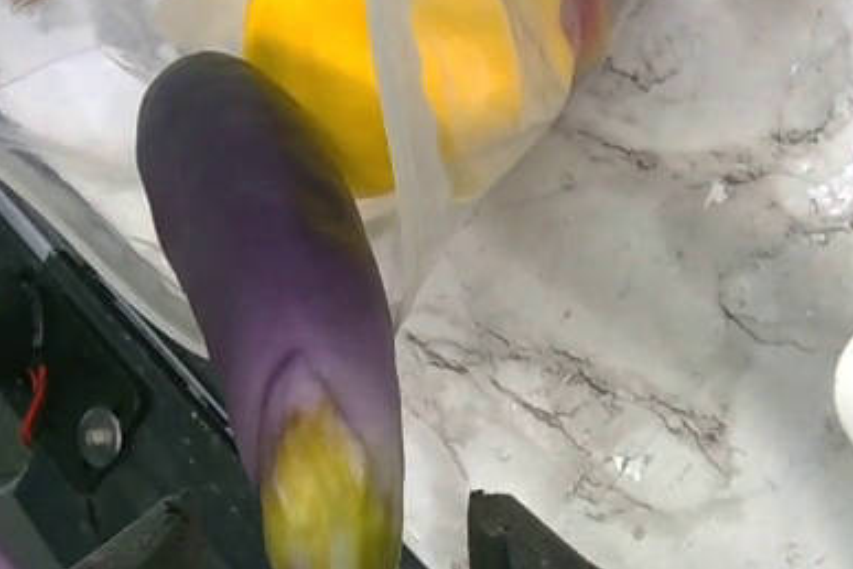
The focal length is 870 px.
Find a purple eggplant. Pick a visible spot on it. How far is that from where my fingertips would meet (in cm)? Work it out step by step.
Where the fingertips would meet: pixel (338, 512), depth ≈ 14.9 cm
Purple eggplant: pixel (256, 215), depth ≈ 16.5 cm
Ahead = object depth - fingertip depth = 16.5 - 14.9 = 1.6 cm
Right of the fingertips ≈ -1.6 cm
Down from the fingertips ≈ -5.5 cm
Straight-line distance = √(ahead² + right² + down²) = √(1.6² + (-1.6)² + (-5.5)²) = 5.9 cm
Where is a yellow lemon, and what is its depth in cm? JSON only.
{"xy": [309, 29], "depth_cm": 23.3}
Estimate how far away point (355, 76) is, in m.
0.23
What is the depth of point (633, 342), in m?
0.30
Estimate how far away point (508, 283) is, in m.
0.33
